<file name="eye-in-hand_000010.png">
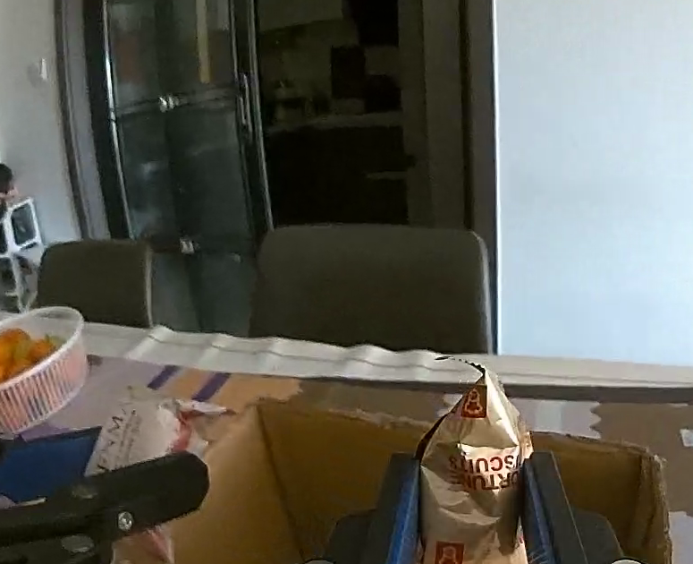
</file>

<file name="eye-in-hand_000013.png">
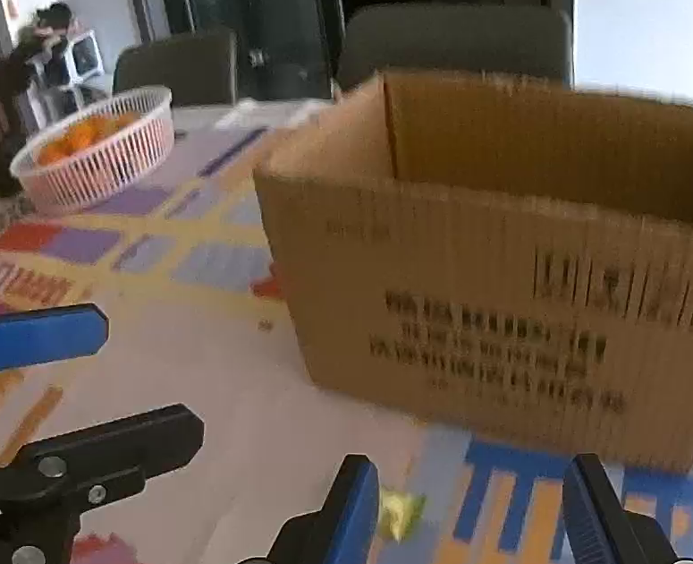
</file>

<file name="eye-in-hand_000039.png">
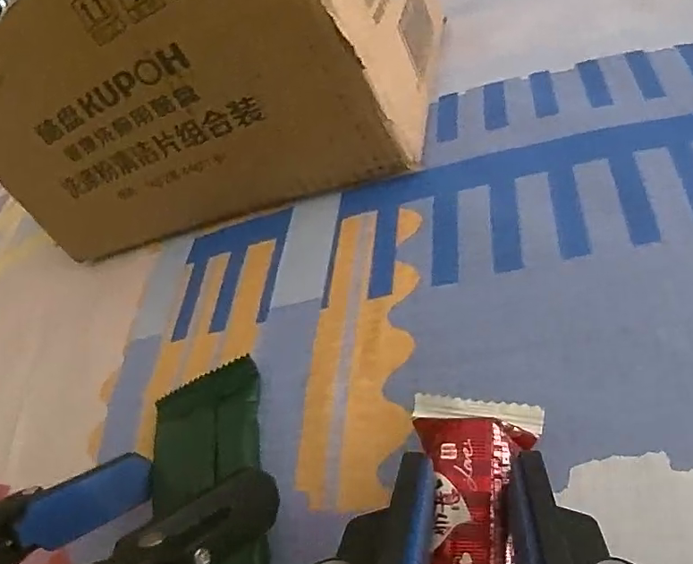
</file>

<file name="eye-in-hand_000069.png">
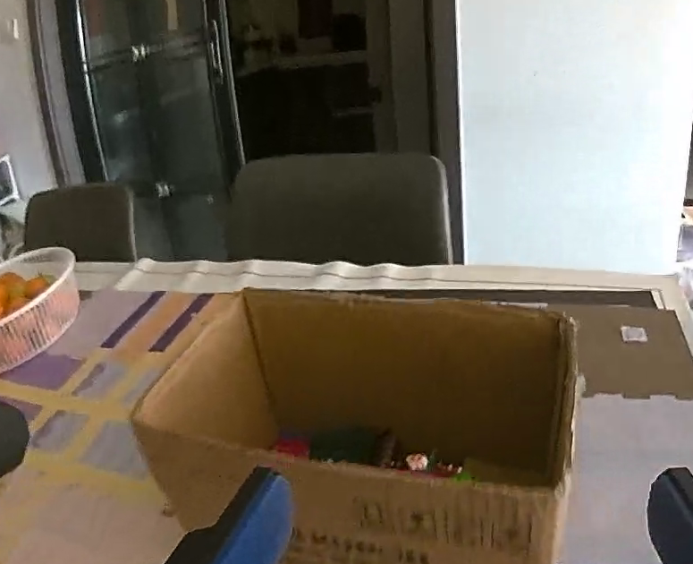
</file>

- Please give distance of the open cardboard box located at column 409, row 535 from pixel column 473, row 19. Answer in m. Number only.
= 1.3
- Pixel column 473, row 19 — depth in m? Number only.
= 1.2
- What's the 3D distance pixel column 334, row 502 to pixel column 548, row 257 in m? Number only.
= 1.3
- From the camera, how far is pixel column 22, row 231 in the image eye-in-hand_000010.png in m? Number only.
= 2.0
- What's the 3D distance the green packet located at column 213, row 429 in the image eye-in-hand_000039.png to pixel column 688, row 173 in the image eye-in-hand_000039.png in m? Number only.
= 0.2
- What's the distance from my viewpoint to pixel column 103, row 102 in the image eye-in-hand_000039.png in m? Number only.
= 0.2
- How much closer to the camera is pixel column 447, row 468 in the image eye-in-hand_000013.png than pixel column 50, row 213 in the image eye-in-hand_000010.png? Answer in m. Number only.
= 1.7
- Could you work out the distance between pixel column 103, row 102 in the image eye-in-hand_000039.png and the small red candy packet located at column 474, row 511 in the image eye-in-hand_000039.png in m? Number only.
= 0.2
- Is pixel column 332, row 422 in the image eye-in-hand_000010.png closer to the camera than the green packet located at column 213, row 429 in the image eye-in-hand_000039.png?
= No.
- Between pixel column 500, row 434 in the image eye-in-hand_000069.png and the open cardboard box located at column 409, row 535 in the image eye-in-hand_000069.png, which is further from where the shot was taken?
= pixel column 500, row 434 in the image eye-in-hand_000069.png
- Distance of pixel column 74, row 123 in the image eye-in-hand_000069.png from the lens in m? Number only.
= 1.9
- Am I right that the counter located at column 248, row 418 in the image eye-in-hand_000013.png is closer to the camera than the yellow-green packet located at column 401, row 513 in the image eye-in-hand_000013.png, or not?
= No.
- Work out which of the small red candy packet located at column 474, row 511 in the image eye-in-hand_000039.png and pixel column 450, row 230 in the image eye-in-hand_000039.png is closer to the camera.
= small red candy packet located at column 474, row 511 in the image eye-in-hand_000039.png
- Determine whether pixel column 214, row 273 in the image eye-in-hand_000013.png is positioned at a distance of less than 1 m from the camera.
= Yes.
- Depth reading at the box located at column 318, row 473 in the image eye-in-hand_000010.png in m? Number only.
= 0.3
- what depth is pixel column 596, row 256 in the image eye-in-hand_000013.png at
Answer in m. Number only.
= 0.2
